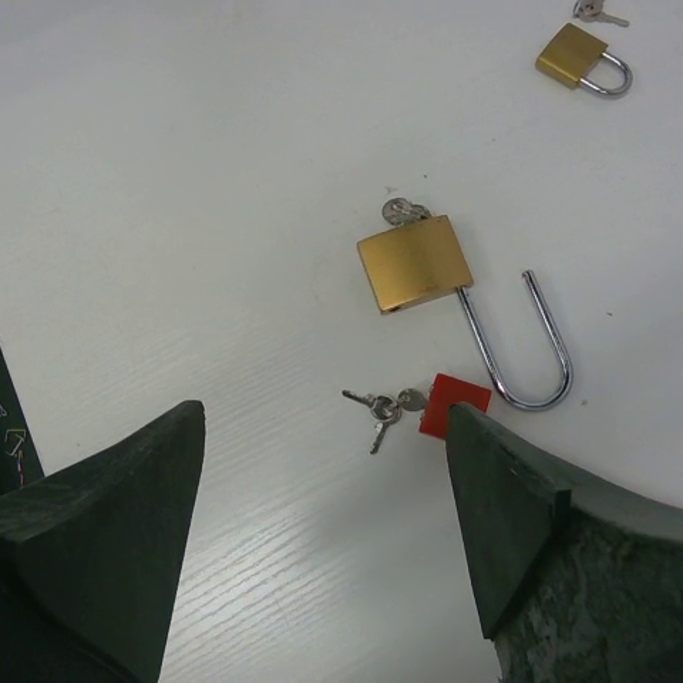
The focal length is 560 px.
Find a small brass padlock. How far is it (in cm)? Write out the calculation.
Location: (572, 53)
Opposite edges: (549, 43), (628, 89)
Size in the image = sqrt((628 - 549)^2 + (89 - 43)^2) = 91 px
Physical size: about 5.9 cm
Distance = focal length * physical size / size in the image = 560 * 5.9 / 91 = 36.3 cm
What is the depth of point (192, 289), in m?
0.35
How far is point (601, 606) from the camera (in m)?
0.07
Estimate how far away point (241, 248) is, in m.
0.35
